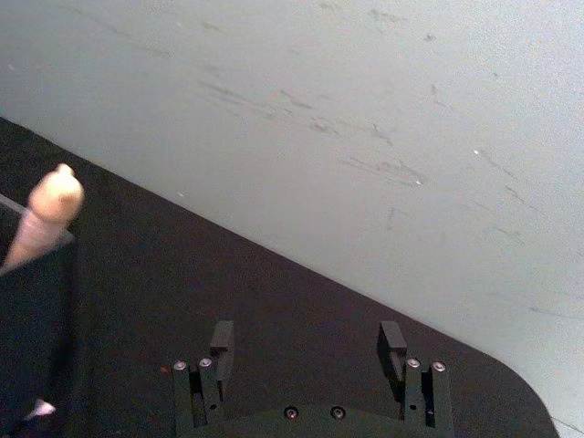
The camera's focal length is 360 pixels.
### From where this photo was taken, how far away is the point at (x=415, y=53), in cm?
around 34.2 cm

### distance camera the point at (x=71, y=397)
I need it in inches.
around 9.5 in

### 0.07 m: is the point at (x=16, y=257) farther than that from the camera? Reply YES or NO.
YES

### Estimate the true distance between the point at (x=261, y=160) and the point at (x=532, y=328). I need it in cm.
around 36.8 cm

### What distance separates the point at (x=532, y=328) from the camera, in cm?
around 40.6 cm

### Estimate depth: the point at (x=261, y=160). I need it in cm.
around 43.0 cm

